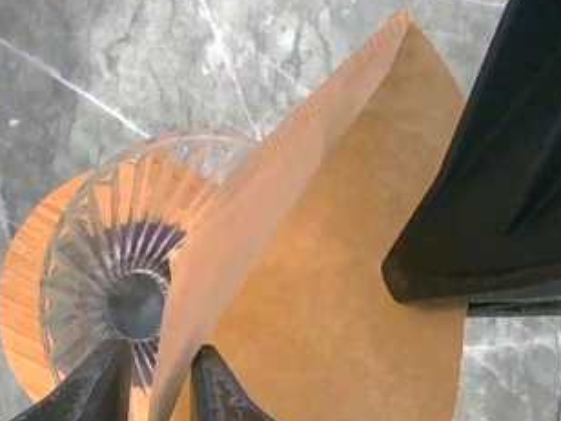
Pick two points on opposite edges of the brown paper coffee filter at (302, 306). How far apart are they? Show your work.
Physical size ≈ 6.9 cm
Edges: (170, 296), (461, 320)
Size in the image = √((461 − 170)² + (320 − 296)²) = 292 px
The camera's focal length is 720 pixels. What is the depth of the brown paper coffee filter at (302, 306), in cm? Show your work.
Distance from the camera = focal length × physical size ÷ size in the image = 720 × 6.9 ÷ 292 = 17.0 cm
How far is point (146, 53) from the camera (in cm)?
39.2
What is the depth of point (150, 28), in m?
0.392
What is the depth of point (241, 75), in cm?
39.9
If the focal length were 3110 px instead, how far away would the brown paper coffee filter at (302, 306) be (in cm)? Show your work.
Distance from the camera = focal length × physical size ÷ size in the image = 3110 × 6.9 ÷ 292 = 73.5 cm
